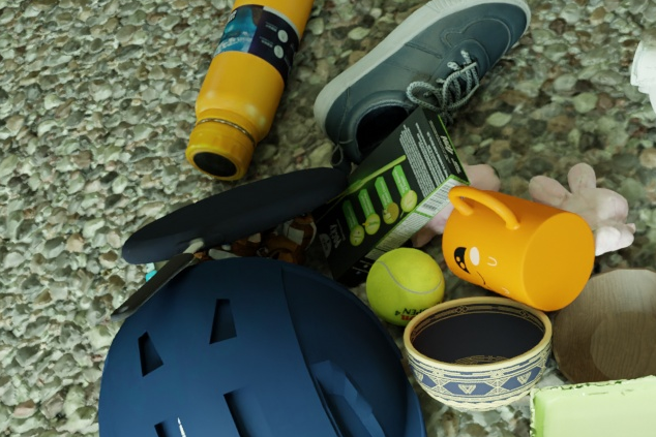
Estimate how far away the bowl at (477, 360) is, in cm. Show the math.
Endpoints: (405, 353), (550, 353)
True size ≈ 11.2 cm
Apparent size = 550 − 405 = 145 px
Focal length ≈ 950 px
Distance from the camera = focal length × true size ÷ apparent size = 950 × 11.2 ÷ 145 = 73.4 cm
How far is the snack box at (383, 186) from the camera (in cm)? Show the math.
Endpoints: (323, 262), (449, 137)
True size ≈ 15.3 cm
Apparent size = √((449 − 323)² + (262 − 137)²) = 177 px
Distance from the camera = focal length × true size ÷ apparent size = 950 × 15.3 ÷ 177 = 82.1 cm
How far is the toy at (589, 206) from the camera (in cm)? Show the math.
Endpoints: (541, 175), (624, 248)
True size ≈ 9.2 cm
Apparent size = √((624 − 541)² + (248 − 175)²) = 111 px
Distance from the camera = focal length × true size ÷ apparent size = 950 × 9.2 ÷ 111 = 78.7 cm
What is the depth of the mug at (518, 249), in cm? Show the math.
Endpoints: (443, 229), (592, 270)
True size ≈ 12.1 cm
Apparent size = √((592 − 443)² + (270 − 229)²) = 155 px
Distance from the camera = focal length × true size ÷ apparent size = 950 × 12.1 ÷ 155 = 74.2 cm
